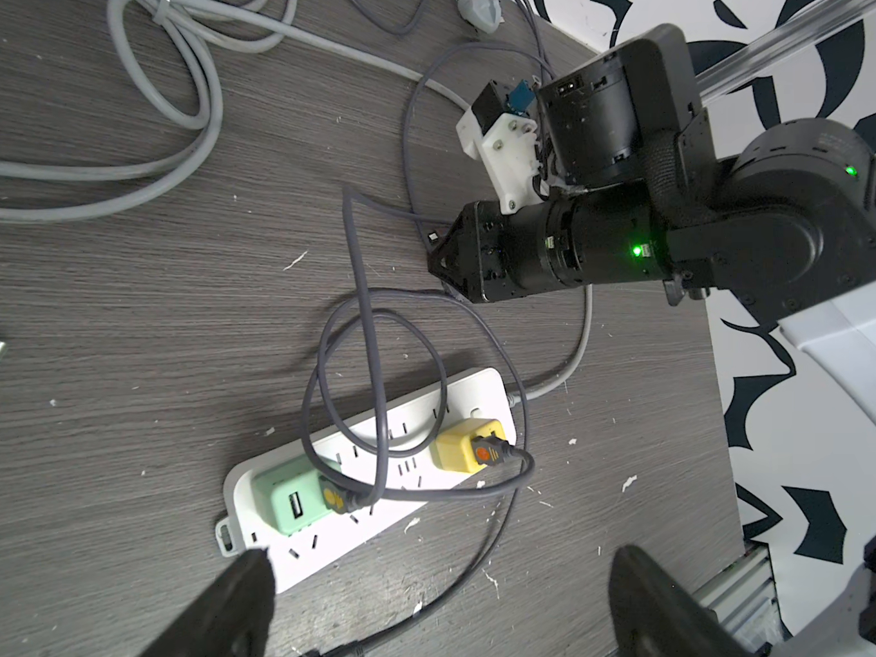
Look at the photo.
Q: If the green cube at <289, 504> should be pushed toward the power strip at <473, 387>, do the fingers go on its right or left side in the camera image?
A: left
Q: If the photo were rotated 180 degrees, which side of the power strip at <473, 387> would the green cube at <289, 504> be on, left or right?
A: right
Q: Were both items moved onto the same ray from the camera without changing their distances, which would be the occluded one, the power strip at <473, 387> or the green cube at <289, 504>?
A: the power strip
